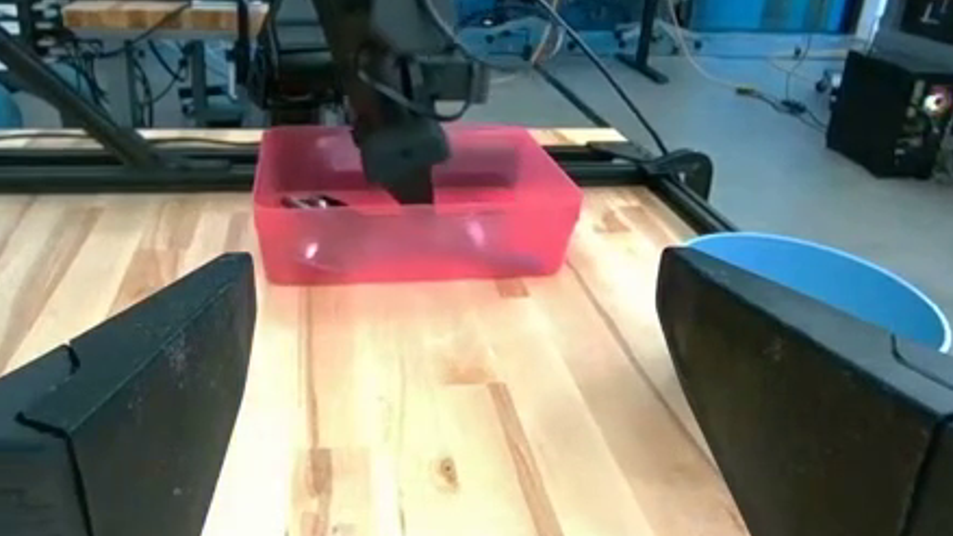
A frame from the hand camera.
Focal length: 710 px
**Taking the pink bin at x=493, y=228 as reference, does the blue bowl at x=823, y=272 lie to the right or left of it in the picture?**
right

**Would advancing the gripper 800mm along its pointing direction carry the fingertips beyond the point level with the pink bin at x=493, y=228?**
Yes

